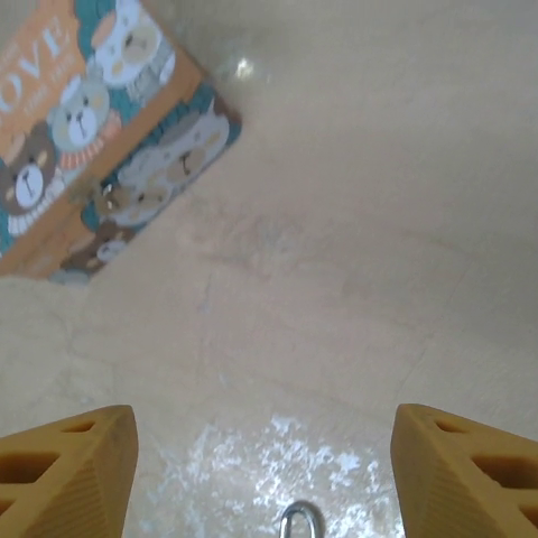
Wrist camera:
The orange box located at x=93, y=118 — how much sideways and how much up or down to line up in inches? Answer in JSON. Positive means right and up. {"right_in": -3.6, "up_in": 1.5}
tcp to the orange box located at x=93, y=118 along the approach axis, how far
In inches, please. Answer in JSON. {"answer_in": 6.8}
